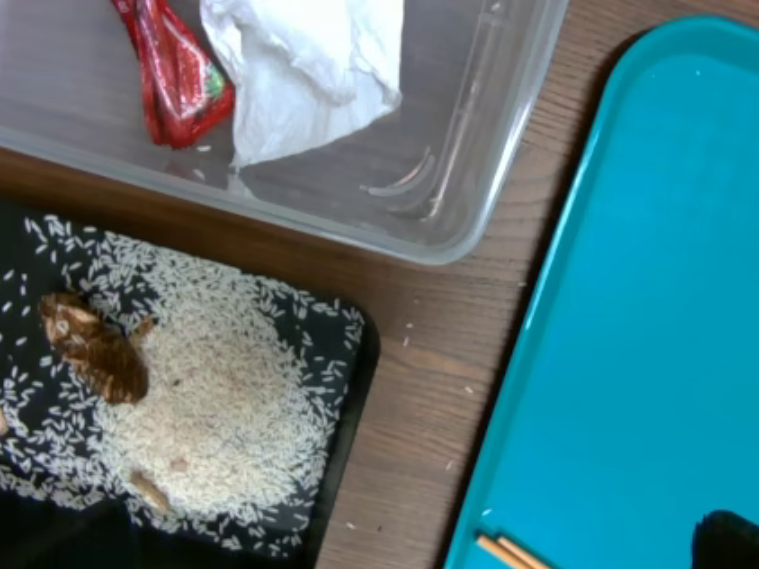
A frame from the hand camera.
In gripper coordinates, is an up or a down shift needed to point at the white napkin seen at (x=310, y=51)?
up
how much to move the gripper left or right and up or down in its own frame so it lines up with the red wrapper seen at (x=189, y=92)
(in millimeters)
left: 108 mm and up: 50 mm
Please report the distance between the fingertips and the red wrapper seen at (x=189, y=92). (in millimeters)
approximately 255 mm
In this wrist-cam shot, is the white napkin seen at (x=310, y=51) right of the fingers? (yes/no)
no
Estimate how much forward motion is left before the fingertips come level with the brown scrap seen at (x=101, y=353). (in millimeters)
approximately 196 mm
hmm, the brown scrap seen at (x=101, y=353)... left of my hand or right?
left
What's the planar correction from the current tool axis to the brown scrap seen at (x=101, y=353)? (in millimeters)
left: 165 mm and down: 75 mm
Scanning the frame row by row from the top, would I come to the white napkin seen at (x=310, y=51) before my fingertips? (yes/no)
yes
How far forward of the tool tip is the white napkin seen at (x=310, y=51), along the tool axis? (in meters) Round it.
approximately 0.22 m
